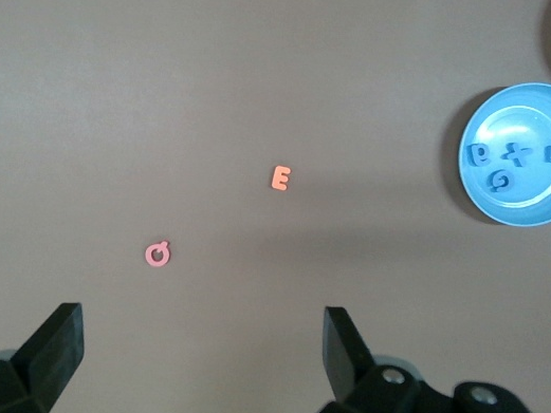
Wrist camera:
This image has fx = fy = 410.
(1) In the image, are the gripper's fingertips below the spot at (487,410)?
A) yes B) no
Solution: B
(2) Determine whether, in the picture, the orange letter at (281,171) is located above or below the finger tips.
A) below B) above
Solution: B
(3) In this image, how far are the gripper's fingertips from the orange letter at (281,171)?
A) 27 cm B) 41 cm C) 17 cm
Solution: B
